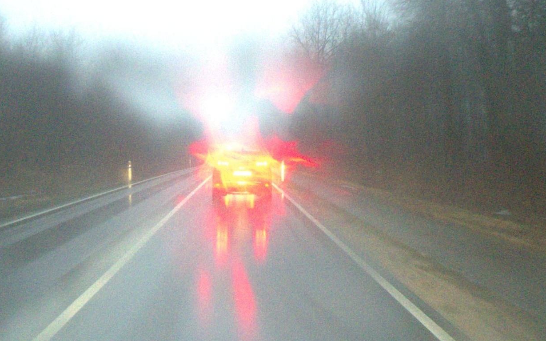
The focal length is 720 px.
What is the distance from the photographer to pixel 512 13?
22.9m

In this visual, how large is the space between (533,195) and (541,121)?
2.81 meters

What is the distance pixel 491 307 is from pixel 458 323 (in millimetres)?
832

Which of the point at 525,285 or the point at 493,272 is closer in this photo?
the point at 525,285

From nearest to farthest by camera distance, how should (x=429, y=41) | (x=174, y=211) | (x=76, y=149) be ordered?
(x=174, y=211)
(x=429, y=41)
(x=76, y=149)

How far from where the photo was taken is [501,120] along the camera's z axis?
24.5 m

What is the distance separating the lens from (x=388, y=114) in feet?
146

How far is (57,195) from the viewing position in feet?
79.3

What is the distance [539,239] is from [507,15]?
1054 cm

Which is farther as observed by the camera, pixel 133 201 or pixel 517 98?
pixel 133 201

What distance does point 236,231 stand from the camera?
19844 millimetres

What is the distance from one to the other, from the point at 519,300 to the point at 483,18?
15.3 metres

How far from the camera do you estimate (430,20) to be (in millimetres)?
25205

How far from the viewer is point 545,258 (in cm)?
1225

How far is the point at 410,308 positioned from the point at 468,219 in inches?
484

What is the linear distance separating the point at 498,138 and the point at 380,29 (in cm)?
1048

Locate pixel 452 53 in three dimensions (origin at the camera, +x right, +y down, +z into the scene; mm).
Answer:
(6537, -4095, 26318)

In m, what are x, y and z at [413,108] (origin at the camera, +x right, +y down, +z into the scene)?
(7.22, -3.03, 36.98)

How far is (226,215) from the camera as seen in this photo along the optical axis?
19.8m

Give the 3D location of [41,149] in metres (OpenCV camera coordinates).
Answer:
(-14.63, -1.27, 44.98)

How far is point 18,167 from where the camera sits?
3845 cm

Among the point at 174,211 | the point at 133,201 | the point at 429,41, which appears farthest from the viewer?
the point at 133,201

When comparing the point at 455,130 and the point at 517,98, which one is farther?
the point at 455,130
